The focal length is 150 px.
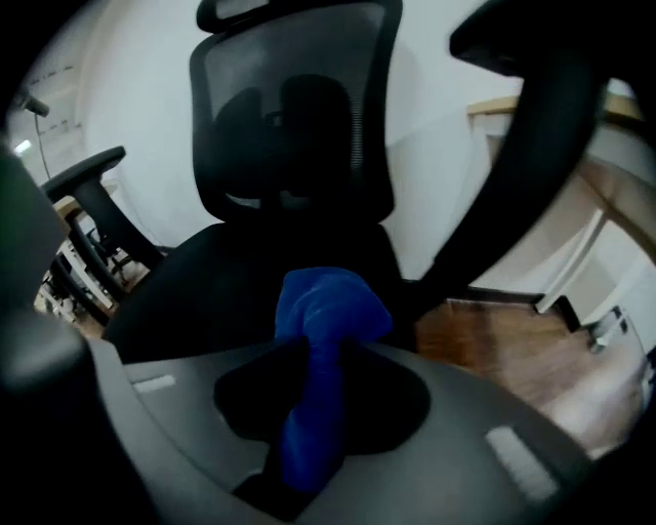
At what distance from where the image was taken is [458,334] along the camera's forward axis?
1.375 ft

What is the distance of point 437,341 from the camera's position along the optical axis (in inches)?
16.44

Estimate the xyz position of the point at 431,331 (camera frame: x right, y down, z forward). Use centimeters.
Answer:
(34.6, 24.5, 44.5)

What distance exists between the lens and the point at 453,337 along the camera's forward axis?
1.362 ft

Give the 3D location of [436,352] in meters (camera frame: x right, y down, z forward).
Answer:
(0.342, 0.297, 0.395)

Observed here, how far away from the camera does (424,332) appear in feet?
1.462

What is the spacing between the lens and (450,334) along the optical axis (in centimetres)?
42.5

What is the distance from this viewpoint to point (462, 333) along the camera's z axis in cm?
41.8

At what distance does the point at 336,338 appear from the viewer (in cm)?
9.7

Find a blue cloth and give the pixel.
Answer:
(326,309)

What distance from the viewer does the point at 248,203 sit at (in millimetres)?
324
